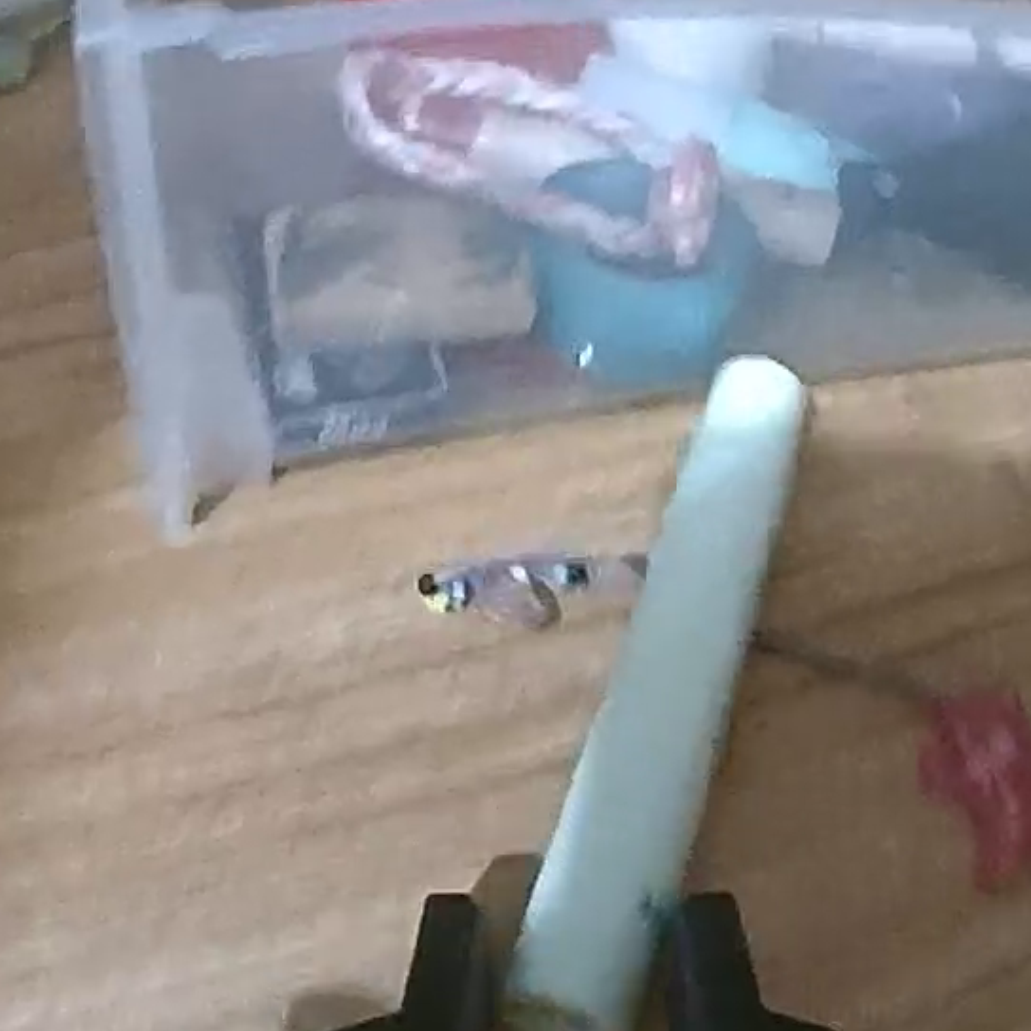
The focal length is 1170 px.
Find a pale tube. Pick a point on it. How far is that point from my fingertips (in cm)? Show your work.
Where the fingertips would meet: at (584, 946), depth ≈ 13.1 cm
Pale tube: at (643, 770), depth ≈ 13.7 cm
Ahead = object depth - fingertip depth = 13.7 - 13.1 = 0.6 cm
Right of the fingertips ≈ 0.7 cm
Down from the fingertips ≈ -2.0 cm
Distance = sqrt(ahead^2 + right^2 + down^2) = sqrt(0.6^2 + 0.7^2 + (-2.0)^2) = 2.2 cm
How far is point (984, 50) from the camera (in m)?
0.144
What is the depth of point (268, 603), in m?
0.157
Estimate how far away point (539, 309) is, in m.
0.161
